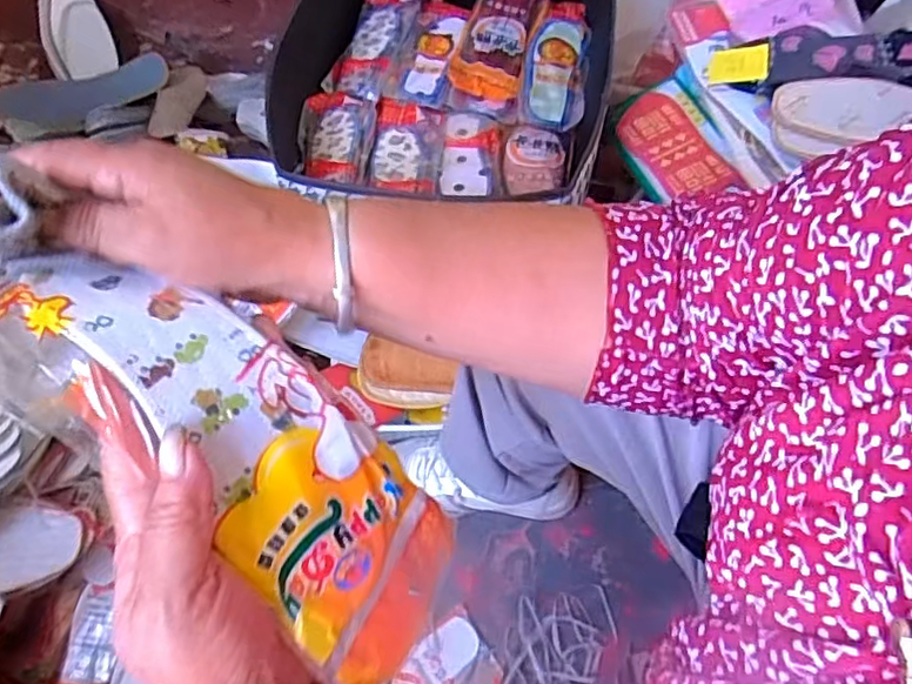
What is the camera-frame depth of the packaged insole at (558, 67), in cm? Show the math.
Edge pixels: (561, 1), (552, 130)
Actual size parallel to the image plane ≈ 15.6 cm
Apparent size = √((561 - 552)² + (130 - 1)²) = 129 px
Focal length ≈ 710 px
Depth = focal length × actual size / apparent size = 710 × 15.6 / 129 = 85.9 cm
